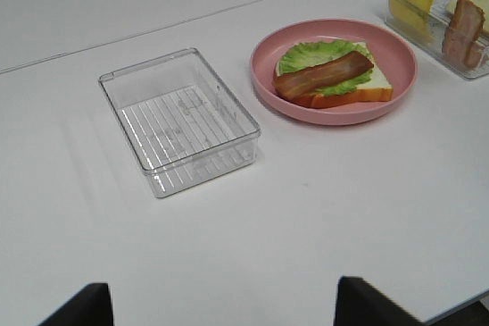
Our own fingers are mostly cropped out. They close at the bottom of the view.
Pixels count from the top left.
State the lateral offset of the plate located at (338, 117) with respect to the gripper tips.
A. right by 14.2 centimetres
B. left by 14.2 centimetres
A
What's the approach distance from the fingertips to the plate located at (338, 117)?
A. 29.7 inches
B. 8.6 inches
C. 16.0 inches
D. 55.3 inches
C
